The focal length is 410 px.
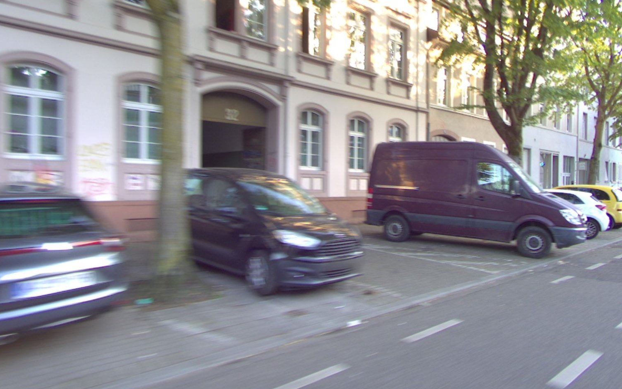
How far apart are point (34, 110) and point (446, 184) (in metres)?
9.42

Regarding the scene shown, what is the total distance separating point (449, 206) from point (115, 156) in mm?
8017

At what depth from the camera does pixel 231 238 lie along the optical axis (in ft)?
19.7

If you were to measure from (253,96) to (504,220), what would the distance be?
7.59 m

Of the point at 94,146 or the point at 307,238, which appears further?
the point at 94,146

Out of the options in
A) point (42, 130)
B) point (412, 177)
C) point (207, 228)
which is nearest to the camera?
point (207, 228)

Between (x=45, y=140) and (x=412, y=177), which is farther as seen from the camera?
(x=412, y=177)

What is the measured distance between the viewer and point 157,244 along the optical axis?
220 inches

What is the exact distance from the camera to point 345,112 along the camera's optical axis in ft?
46.4

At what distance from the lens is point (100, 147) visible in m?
9.19

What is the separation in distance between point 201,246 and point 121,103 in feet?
15.9

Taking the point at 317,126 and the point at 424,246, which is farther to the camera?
the point at 317,126

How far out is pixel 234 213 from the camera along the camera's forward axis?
596cm

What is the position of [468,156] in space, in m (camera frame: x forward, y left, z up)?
(10.04, -3.82, 0.88)

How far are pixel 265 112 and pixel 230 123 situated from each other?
2.42m

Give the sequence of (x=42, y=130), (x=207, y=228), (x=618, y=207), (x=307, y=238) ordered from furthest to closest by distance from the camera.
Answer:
(x=618, y=207)
(x=42, y=130)
(x=207, y=228)
(x=307, y=238)

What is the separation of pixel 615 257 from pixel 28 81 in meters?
13.4

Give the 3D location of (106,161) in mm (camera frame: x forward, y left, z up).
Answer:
(9272, 4635, 729)

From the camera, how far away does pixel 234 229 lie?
5.95 meters

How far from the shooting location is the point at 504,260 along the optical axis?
8.56 m

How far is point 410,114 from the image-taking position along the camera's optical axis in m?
16.6

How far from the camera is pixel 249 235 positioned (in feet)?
18.9

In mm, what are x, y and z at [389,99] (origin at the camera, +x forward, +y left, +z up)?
(15536, -2970, 3463)
